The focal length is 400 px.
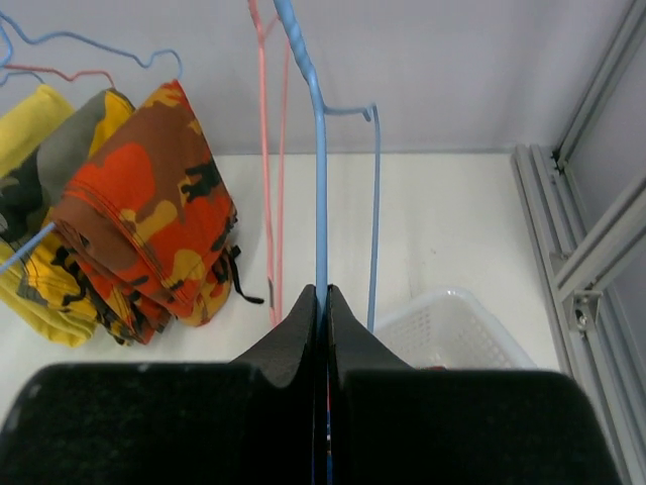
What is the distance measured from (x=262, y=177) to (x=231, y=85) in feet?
0.57

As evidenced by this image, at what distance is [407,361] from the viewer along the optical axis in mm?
546

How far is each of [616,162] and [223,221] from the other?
0.60m

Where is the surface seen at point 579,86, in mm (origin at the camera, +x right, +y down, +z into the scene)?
(425, -266, 657)

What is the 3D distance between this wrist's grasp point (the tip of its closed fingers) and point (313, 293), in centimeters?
1.8

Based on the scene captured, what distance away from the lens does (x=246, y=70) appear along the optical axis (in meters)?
0.68

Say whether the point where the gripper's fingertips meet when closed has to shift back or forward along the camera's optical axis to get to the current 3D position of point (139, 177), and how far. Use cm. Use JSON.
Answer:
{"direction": "forward", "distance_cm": 26.2}

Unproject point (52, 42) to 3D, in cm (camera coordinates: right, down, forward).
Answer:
(-46.7, -34.3, 66.4)

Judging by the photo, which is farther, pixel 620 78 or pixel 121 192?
pixel 620 78

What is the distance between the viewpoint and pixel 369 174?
757 mm

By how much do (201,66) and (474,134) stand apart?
516 millimetres

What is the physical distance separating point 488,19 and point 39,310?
2.410 ft

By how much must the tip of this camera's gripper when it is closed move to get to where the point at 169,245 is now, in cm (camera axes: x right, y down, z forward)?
(-18.1, -1.6, 30.4)

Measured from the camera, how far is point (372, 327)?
1.563ft

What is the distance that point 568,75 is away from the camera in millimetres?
644

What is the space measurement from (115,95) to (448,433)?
0.59m

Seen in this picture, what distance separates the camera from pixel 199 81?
705 mm

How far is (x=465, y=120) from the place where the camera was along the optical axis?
729 millimetres

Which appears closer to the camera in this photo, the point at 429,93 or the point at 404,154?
the point at 429,93

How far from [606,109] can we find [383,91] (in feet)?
1.20

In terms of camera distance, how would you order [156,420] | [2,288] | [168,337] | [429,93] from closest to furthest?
1. [156,420]
2. [2,288]
3. [168,337]
4. [429,93]

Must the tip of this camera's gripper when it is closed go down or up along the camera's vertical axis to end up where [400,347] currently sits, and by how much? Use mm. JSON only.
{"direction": "down", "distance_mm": 119}

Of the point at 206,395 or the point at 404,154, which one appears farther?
the point at 404,154

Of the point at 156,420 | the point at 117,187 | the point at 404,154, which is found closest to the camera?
the point at 156,420

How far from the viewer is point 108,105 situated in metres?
0.49

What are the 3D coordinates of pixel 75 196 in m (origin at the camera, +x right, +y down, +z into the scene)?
(-0.231, -0.044, 0.357)

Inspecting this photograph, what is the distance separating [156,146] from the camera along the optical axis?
43.7cm
